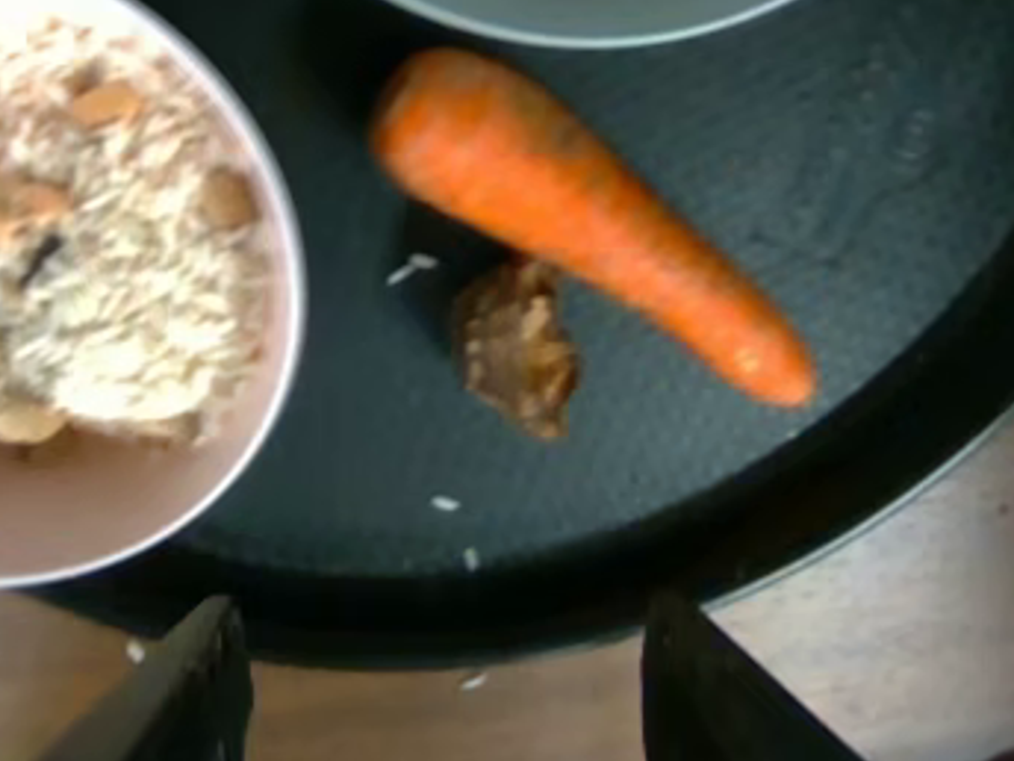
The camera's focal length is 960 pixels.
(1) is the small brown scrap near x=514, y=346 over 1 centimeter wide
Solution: yes
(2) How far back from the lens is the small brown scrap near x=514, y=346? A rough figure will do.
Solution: Looks like 22 centimeters.
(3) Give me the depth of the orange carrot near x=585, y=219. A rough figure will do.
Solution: Around 20 centimeters.
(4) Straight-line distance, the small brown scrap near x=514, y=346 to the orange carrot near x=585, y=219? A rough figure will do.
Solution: It's about 4 centimeters.
